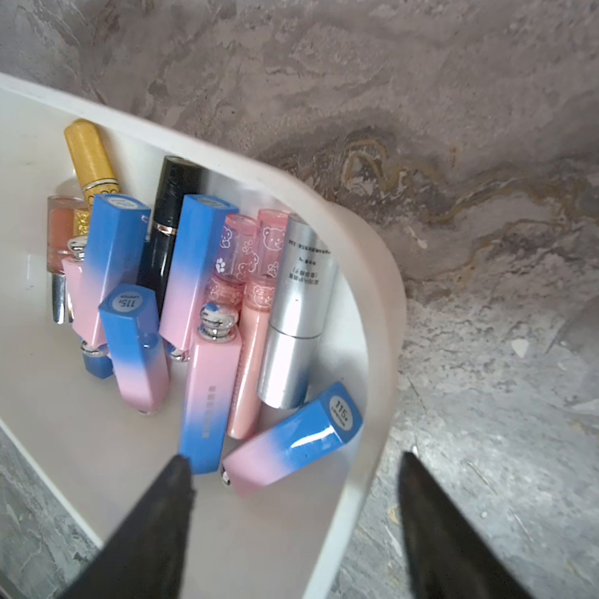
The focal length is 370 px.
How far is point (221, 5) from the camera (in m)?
0.176
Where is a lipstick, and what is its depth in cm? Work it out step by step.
Location: (308, 264)
Edges: (271, 308), (325, 318)
Apparent size = sqrt((325 - 271)^2 + (318 - 308)^2) = 55 px
Real size ≈ 2.2 cm
Depth = focal length * real size / apparent size = 370 * 2.2 / 55 = 14.8 cm
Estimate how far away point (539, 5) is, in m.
0.115
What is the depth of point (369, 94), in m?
0.146
